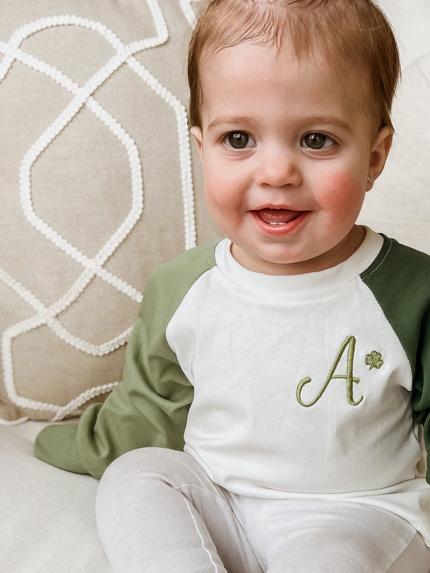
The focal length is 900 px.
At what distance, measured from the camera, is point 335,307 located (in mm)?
791

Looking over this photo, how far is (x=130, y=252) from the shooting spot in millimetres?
1033

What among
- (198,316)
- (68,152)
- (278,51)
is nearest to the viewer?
(278,51)

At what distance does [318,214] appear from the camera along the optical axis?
73 centimetres

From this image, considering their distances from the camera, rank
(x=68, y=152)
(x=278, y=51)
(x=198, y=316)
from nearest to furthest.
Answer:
(x=278, y=51) < (x=198, y=316) < (x=68, y=152)

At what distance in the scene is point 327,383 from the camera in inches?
30.8

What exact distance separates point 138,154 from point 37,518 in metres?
0.43

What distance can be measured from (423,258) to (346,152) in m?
0.15

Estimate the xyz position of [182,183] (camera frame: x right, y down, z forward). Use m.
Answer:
(-0.04, -0.12, 1.06)

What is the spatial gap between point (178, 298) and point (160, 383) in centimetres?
10

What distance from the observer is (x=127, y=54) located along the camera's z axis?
1069 millimetres

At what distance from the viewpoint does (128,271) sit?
103cm

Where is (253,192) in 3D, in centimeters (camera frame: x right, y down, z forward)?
(3, -7, 73)

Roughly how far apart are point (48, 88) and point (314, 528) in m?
0.58

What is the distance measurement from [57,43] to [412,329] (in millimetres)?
538

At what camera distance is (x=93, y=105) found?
3.42 feet

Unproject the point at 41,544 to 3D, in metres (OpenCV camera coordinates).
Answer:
(-0.15, 0.22, 0.77)

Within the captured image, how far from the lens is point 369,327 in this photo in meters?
0.79

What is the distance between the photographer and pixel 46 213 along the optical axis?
1026 mm

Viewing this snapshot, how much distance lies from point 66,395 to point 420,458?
0.42 metres

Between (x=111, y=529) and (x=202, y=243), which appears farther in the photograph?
(x=202, y=243)

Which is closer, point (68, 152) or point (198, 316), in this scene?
point (198, 316)

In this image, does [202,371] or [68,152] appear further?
[68,152]
